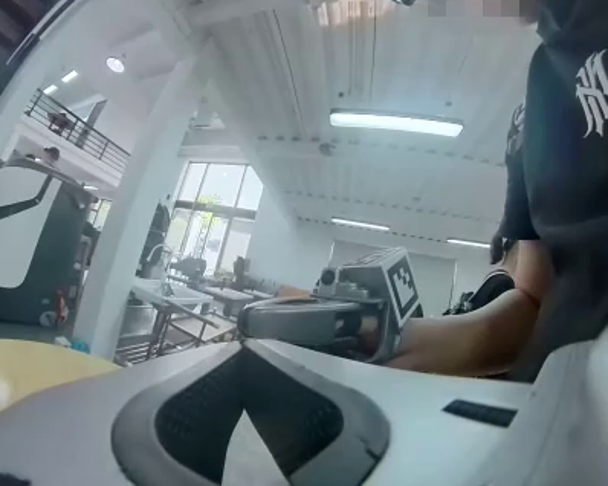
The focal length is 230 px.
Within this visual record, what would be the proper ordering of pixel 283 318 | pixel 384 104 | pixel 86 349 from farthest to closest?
1. pixel 384 104
2. pixel 86 349
3. pixel 283 318

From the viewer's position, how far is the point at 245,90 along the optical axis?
2.05 metres

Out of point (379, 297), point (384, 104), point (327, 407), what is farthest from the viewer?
point (384, 104)

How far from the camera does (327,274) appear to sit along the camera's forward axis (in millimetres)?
272

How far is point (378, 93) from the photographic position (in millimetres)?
1904

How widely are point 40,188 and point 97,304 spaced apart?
79.9 cm

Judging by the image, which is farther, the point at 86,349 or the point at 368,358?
the point at 86,349

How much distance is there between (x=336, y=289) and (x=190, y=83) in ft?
6.15

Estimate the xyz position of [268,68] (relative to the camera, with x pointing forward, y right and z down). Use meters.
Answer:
(1.745, -0.256, -1.576)

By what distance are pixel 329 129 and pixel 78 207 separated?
253.2 cm

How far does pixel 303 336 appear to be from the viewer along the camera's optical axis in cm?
18.7

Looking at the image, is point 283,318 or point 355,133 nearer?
point 283,318

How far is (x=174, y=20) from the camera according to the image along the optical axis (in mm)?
1019

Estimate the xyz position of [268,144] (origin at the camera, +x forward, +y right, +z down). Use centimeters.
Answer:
(285.2, -43.7, -129.6)

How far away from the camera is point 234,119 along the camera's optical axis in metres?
2.09

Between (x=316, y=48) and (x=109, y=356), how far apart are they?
273.8 centimetres

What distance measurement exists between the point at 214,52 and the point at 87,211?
5.517 ft

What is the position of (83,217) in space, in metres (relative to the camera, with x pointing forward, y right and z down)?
(1.095, -1.446, -0.143)

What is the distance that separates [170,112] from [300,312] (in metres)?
1.69

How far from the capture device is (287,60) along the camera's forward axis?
1648 mm

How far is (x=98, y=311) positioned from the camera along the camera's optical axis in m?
1.02

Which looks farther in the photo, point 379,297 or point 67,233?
point 67,233

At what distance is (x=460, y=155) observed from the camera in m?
2.46
